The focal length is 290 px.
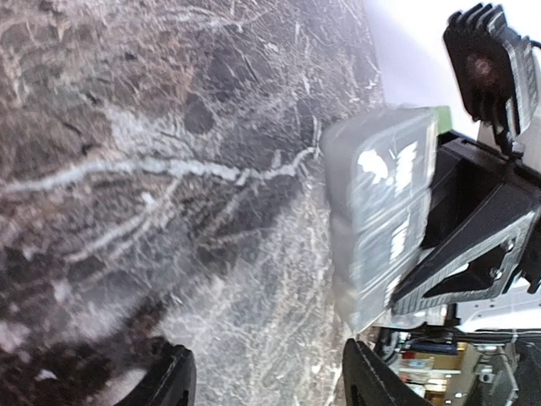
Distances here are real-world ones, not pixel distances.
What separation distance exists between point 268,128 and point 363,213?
0.298ft

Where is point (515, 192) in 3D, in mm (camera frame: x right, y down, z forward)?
(114, -5, 97)

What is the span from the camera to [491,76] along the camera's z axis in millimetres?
85

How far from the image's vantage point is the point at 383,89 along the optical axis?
498 mm

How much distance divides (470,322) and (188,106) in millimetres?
507

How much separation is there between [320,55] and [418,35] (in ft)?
1.401

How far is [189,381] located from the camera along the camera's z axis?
7.0 cm

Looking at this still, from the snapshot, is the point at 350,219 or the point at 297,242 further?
the point at 297,242

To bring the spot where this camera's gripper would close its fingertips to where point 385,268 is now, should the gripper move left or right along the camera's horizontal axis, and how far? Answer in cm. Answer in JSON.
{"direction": "right", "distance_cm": 3.9}

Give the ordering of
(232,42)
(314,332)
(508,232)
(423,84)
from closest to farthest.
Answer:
(508,232), (232,42), (314,332), (423,84)

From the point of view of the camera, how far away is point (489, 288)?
4.55 inches

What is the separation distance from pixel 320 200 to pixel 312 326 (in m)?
0.091

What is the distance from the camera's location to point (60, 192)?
0.064 metres

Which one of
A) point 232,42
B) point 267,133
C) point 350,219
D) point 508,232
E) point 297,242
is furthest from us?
point 297,242

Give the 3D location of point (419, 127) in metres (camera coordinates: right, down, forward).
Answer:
(0.043, -0.021, 0.071)

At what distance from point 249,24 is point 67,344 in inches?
6.37

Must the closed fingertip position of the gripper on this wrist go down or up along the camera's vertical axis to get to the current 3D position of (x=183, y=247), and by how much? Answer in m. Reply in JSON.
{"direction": "up", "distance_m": 0.039}

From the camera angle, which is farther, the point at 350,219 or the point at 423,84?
the point at 423,84

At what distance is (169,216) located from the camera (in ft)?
0.314

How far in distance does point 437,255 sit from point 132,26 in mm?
145

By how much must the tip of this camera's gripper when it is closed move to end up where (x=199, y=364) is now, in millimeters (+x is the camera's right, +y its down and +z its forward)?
(-23, -3, -11)

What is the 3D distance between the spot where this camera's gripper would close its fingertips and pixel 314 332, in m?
0.118

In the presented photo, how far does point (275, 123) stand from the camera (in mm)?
156

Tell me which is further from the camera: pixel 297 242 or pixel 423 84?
pixel 423 84

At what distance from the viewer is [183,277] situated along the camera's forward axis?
0.100m

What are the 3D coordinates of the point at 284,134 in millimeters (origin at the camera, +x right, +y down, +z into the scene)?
(12, -40, 164)

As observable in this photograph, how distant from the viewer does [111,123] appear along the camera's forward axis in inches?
3.00
